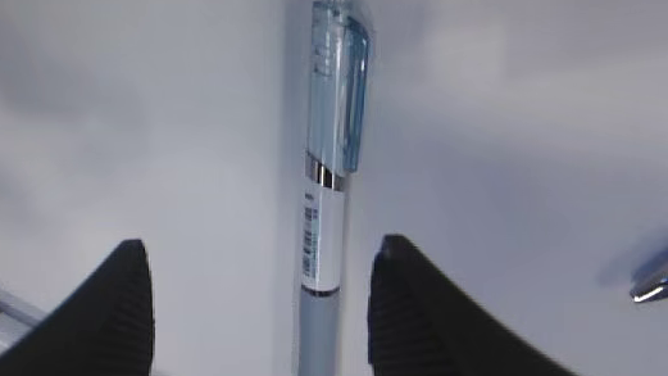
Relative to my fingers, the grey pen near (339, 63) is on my right.
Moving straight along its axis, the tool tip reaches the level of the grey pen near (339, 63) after 64mm.
